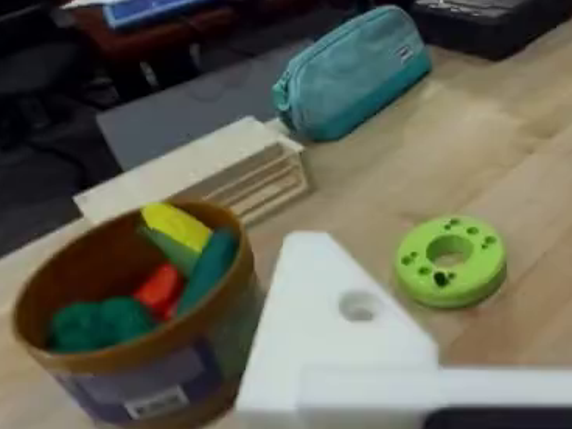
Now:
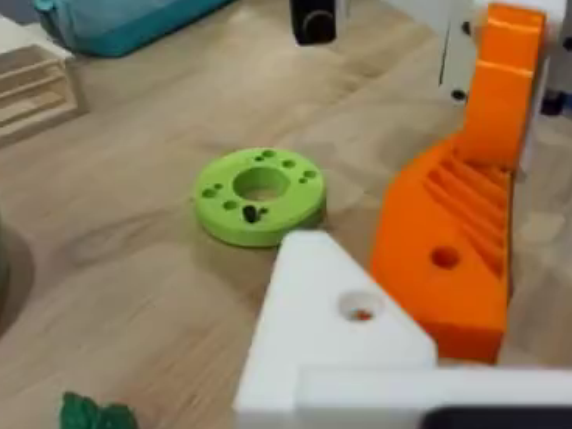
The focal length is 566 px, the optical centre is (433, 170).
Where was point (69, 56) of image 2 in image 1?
[301, 149]
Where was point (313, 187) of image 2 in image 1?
[493, 252]
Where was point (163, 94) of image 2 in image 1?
[371, 169]
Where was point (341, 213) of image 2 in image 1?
[520, 275]
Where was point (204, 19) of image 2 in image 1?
[400, 97]
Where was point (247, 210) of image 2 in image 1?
[438, 276]
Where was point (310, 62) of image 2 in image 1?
[491, 128]
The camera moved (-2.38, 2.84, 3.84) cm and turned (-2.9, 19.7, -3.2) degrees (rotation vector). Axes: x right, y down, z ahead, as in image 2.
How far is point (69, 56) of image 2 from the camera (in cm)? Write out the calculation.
Same point in image 1: (301, 149)
Lens distortion: small
Without the rotation = (301, 149) rotated by (2.9, -19.7, 3.2) degrees = (69, 100)
Parallax in y = 100 - 56 = 44 px
Pixels from centre = 100 - 170 = -70 px
Depth = (focal length * move down - pixels from centre * move ahead) / parallax = (566 * 2.84 - (-70) * 3.84) / 44 = (1607.44 - (-268.8)) / 44 = 1876.24 / 44 = 42.6 cm
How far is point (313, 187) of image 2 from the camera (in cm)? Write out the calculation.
Same point in image 1: (493, 252)
Lens distortion: small
Without the rotation = (493, 252) rotated by (2.9, -19.7, 3.2) degrees = (292, 222)
Parallax in y = 222 - 187 = 35 px
Pixels from centre = 222 - 170 = 52 px
Depth = (focal length * move down - pixels from centre * move ahead) / parallax = (566 * 2.84 - 52 * 3.84) / 35 = (1607.44 - 199.68) / 35 = 1407.76 / 35 = 40.2 cm
